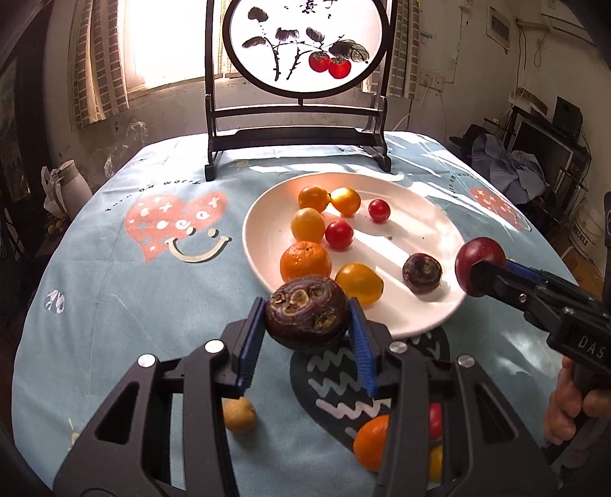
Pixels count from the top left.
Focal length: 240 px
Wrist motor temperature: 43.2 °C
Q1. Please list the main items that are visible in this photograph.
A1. The photograph shows a plate, assorted round fruits, a patterned tablecloth, a framed decorative screen, curtains, a pitcher and black gripper arms.

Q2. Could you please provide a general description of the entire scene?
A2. A table in a sunlit room is covered with a blue patterned cloth and holds a pale plate with several round fruits. A black gripper in the foreground holds a dark, round item, while another gripper on the right holds a reddish one. A framed round screen with a painted design stands at the back of the table, in front of a window.

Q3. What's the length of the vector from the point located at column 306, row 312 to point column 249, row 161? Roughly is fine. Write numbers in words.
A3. thirty-nine centimetres

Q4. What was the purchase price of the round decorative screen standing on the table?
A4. The photo cannot show its price.

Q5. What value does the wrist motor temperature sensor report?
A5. 43.2 °C

